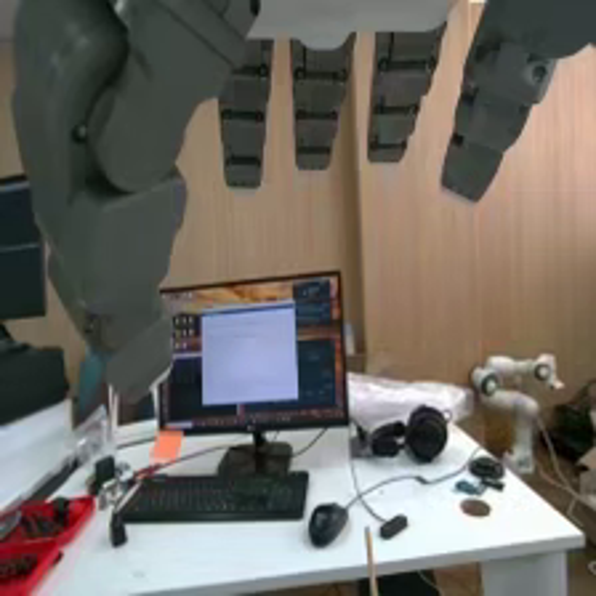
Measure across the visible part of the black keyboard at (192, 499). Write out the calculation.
Physical size: about 42.2 cm
Opposite edges: (128, 502), (304, 496)
Size in the image = sqrt((304 - 128)^2 + (502 - 496)^2) = 176 px
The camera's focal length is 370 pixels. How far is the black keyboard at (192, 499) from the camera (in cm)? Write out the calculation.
Depth = focal length * physical size / size in the image = 370 * 42.2 / 176 = 88.7 cm
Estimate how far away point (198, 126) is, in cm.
263.3
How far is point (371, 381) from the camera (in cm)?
108.5
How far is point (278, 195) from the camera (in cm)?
263.9
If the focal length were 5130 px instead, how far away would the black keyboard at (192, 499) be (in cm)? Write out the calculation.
Depth = focal length * physical size / size in the image = 5130 * 42.2 / 176 = 1230.0 cm
